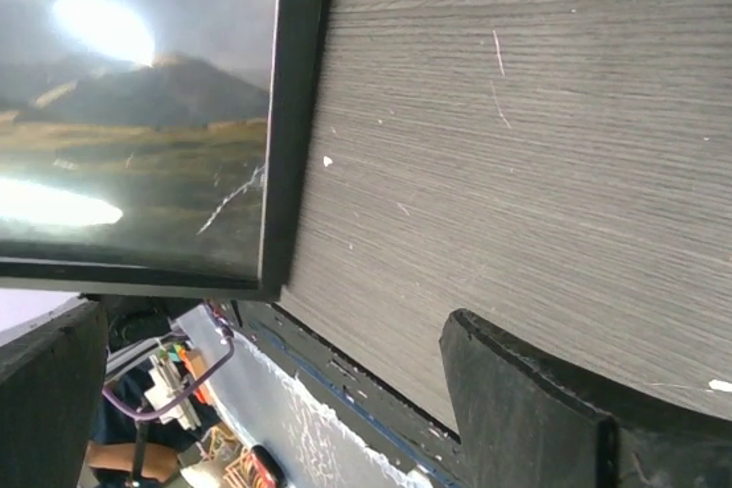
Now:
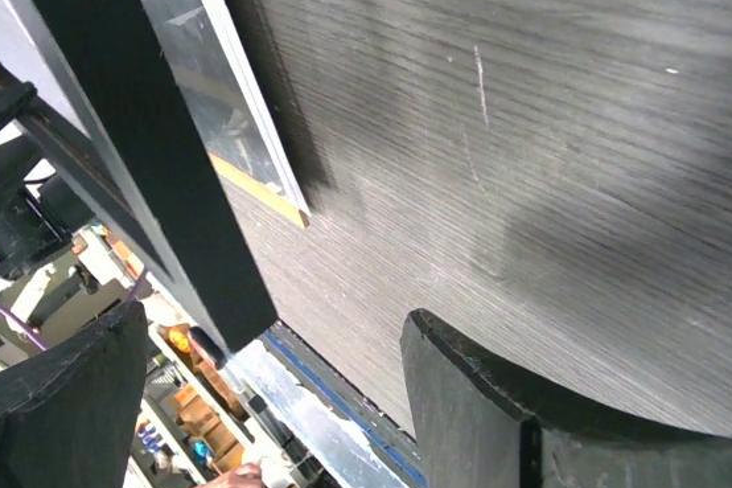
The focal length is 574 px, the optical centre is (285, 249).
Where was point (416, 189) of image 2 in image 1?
[468, 142]
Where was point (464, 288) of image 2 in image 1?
[502, 214]
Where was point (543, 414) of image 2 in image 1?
on the gripper
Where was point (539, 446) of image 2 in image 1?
on the gripper
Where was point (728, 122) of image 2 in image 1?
[599, 27]
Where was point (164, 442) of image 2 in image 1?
out of view
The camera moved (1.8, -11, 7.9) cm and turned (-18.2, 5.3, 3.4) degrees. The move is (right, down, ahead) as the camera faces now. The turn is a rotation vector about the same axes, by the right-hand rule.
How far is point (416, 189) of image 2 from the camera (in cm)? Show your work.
In image 1: (468, 142)
Lens distortion: small
With the camera's turn undone = (468, 142) rotated by (18.2, -5.3, -3.4) degrees = (416, -71)
Disparity in y = -71 - 189 = -260 px
Pixels from centre = -71 - 249 = -320 px
Depth = (focal length * move down - pixels from centre * move ahead) / disparity = (574 * (-11) - (-320) * 7.9) / (-260) = (-6314 - (-2528)) / (-260) = -3786 / (-260) = 14.6 cm
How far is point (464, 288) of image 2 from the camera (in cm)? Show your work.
In image 1: (502, 214)
Lens distortion: small
With the camera's turn undone = (502, 214) rotated by (18.2, -5.3, -3.4) degrees = (449, 13)
Disparity in y = 13 - 288 = -275 px
Pixels from centre = 13 - 249 = -236 px
Depth = (focal length * move down - pixels from centre * move ahead) / disparity = (574 * (-11) - (-236) * 7.9) / (-275) = (-6314 - (-1864.4)) / (-275) = -4449.6 / (-275) = 16.2 cm
